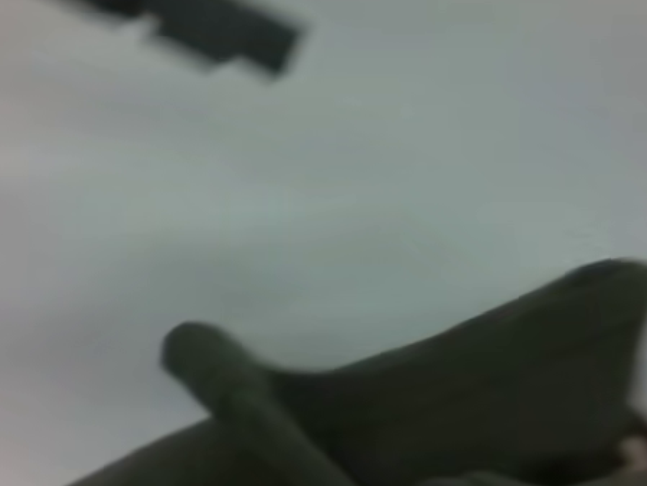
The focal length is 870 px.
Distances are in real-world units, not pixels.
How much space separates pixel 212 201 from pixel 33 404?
0.465 feet

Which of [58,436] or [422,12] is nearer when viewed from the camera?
[58,436]

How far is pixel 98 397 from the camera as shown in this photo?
0.330 metres

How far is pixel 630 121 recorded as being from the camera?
0.537 meters

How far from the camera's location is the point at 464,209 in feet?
1.472

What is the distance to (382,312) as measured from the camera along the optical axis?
38.3 centimetres

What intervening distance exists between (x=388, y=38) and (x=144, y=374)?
329 millimetres

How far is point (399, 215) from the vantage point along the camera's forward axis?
438 millimetres

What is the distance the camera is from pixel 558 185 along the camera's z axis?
475 millimetres

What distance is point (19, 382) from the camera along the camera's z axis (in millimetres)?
331

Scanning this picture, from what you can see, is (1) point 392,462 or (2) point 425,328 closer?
(1) point 392,462

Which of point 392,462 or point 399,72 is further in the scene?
point 399,72

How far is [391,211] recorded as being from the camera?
0.440m

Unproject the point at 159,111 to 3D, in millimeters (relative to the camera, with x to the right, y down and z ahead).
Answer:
(-91, -72, 485)

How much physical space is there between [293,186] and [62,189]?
0.367ft

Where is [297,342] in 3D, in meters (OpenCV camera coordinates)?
(-0.011, 0.042, 0.363)

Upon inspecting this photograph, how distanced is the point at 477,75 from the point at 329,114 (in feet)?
0.380
